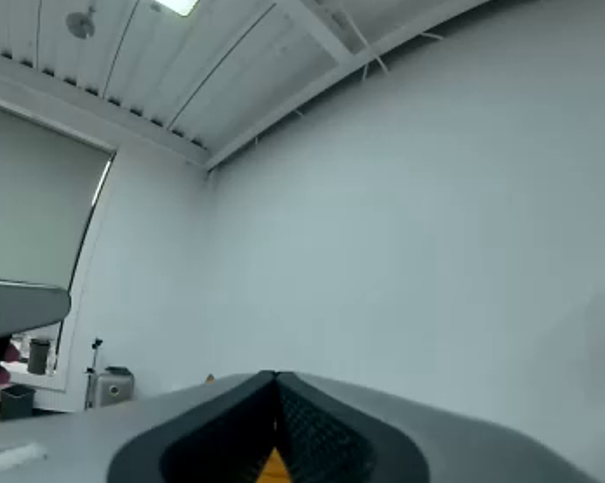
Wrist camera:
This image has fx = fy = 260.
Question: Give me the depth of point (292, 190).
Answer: The camera is 173.5 centimeters from point (292, 190).

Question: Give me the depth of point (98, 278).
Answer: The camera is 178.9 centimeters from point (98, 278).

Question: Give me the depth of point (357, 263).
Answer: The camera is 124.0 centimeters from point (357, 263).

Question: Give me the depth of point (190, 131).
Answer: The camera is 237.9 centimeters from point (190, 131).

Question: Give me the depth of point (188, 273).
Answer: The camera is 236.1 centimeters from point (188, 273).

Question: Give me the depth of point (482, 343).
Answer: The camera is 77.8 centimeters from point (482, 343).

